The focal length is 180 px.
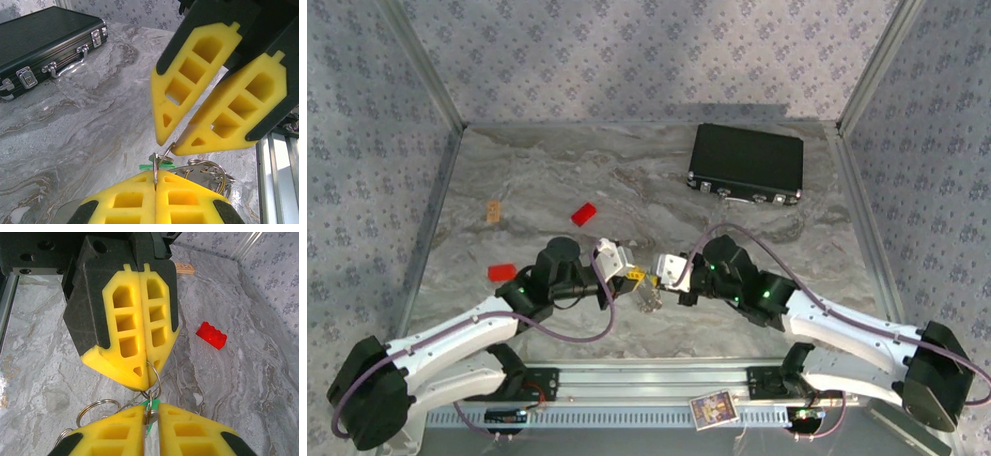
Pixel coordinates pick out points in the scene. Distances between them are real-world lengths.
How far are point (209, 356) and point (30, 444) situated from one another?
32.3 centimetres

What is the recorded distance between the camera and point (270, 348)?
476mm

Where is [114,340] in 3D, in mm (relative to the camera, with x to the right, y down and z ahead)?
(-16, -1, 83)

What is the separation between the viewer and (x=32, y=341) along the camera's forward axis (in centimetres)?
26.9

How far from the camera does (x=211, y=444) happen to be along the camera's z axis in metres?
0.058

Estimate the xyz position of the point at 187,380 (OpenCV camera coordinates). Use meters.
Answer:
(0.067, 0.066, 0.327)

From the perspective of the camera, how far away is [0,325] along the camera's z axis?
0.875 feet

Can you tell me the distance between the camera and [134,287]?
0.086 m

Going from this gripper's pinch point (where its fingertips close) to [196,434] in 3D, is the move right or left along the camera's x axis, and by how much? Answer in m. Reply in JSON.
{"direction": "right", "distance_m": 0.018}

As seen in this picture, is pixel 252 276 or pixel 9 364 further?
pixel 252 276

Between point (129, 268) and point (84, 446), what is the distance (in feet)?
0.241

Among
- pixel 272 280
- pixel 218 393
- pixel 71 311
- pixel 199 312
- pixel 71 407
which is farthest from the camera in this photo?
pixel 272 280

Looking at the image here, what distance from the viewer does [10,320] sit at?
27.6cm

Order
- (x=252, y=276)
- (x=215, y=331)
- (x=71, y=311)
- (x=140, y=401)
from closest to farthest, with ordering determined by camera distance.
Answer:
1. (x=71, y=311)
2. (x=140, y=401)
3. (x=215, y=331)
4. (x=252, y=276)

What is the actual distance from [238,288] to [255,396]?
0.389m

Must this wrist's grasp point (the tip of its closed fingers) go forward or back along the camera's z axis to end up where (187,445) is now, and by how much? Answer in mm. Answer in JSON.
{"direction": "back", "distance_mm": 35}

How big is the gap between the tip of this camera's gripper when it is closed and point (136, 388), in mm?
16

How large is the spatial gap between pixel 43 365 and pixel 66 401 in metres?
0.063

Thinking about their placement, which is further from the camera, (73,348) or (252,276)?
(252,276)

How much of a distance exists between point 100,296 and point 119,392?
0.715 feet

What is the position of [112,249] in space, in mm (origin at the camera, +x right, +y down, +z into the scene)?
(-17, -43, 81)

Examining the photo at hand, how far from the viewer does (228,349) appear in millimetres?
414

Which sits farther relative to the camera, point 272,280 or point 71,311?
point 272,280

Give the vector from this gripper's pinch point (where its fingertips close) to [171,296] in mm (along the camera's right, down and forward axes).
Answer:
(11, -62, 7)

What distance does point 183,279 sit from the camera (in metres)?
0.515

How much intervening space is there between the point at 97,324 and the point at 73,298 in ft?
0.082

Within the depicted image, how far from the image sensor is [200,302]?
0.480 m
